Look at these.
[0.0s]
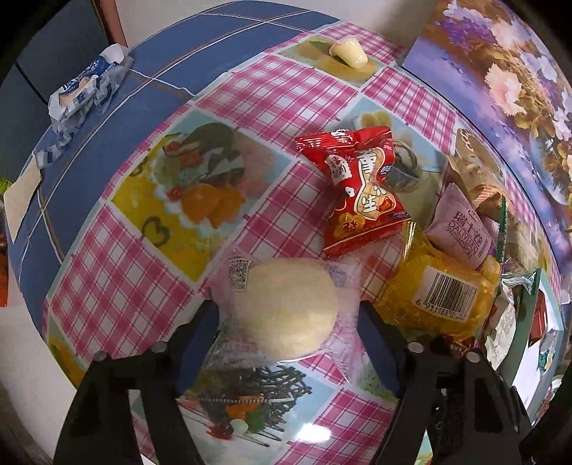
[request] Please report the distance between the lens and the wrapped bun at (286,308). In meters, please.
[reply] 0.11
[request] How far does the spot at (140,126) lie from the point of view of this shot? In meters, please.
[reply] 0.16
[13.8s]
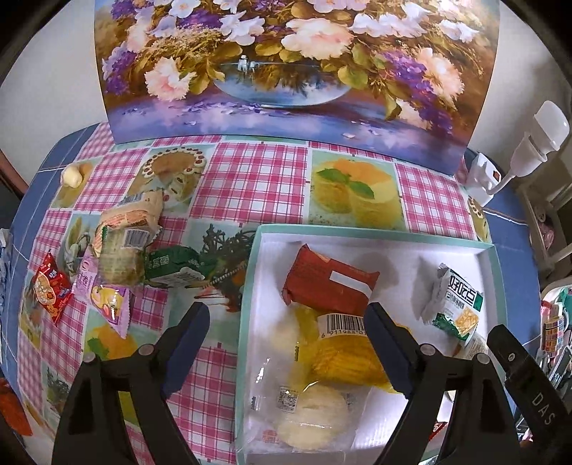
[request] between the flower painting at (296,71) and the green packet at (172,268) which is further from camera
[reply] flower painting
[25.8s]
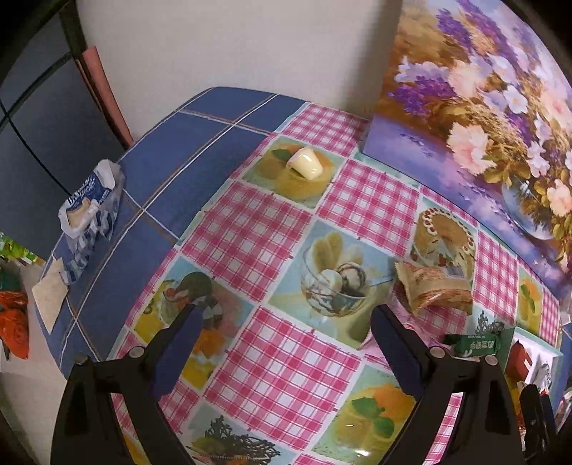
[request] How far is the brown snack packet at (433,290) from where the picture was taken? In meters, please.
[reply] 0.18
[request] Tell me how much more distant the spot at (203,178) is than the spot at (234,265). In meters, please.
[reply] 0.06
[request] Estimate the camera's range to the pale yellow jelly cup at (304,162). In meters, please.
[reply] 0.27
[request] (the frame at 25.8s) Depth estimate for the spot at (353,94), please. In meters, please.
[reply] 0.33
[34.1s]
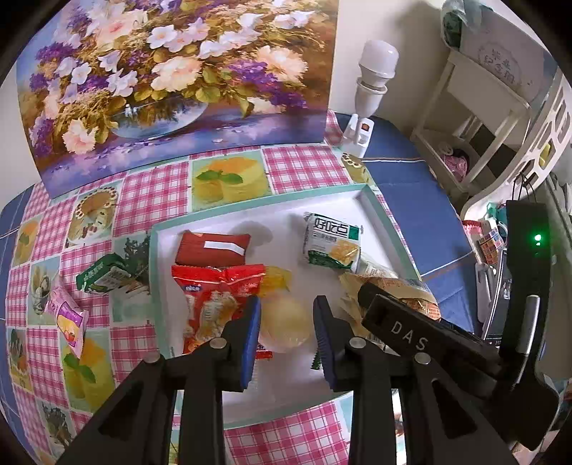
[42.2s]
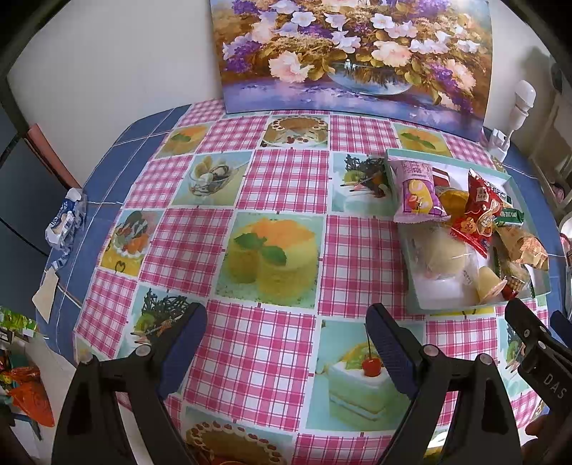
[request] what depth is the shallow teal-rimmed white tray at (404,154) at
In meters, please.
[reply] 0.27
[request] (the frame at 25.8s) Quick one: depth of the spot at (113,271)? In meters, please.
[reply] 0.24
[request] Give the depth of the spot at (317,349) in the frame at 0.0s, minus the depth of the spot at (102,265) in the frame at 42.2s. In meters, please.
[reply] -0.16
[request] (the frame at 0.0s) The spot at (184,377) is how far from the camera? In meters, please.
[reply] 0.06
